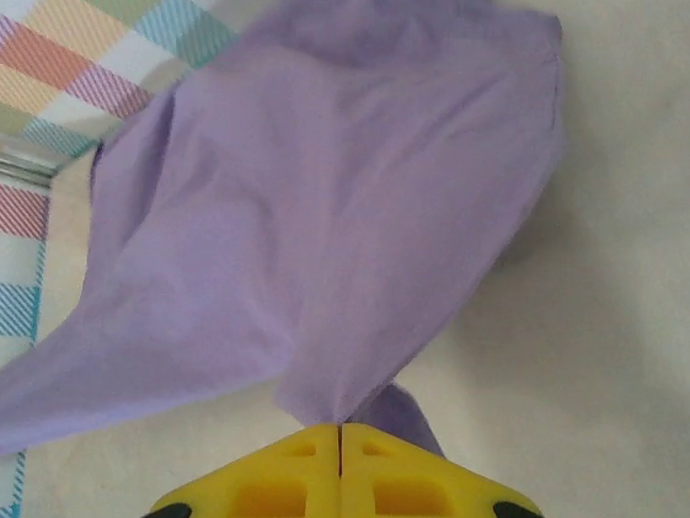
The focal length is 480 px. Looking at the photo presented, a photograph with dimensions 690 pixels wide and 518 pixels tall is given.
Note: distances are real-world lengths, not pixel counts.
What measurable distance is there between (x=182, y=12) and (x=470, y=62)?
1.227 feet

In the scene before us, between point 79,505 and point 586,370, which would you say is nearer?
point 586,370

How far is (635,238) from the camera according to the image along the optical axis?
28.5 cm

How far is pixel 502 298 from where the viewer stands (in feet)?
1.06

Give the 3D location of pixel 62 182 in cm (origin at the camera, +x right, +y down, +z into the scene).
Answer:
(-48.3, -13.0, 80.9)

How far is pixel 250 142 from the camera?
42.6 cm

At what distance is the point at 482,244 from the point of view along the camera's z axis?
276mm

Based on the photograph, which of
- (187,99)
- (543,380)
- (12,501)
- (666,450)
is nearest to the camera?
(666,450)

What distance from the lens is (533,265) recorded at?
1.039ft

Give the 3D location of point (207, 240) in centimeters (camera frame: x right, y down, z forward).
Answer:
(-11.9, -1.6, 41.4)

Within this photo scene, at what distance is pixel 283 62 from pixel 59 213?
56.9cm

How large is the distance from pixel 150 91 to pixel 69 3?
161mm

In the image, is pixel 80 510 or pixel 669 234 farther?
pixel 80 510

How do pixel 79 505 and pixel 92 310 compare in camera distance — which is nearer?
pixel 92 310

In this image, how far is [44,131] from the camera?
29.57 inches

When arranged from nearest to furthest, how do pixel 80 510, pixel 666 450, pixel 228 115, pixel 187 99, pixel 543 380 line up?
pixel 666 450 → pixel 543 380 → pixel 228 115 → pixel 187 99 → pixel 80 510

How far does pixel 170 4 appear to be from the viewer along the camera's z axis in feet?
1.77

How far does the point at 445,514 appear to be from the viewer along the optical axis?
67 mm

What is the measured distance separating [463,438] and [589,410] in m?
0.08

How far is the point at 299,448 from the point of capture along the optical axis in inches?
3.14

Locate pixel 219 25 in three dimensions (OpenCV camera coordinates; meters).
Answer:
(-0.149, -0.277, 0.572)

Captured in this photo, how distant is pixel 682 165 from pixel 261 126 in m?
0.31

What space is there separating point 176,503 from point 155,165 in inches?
23.61
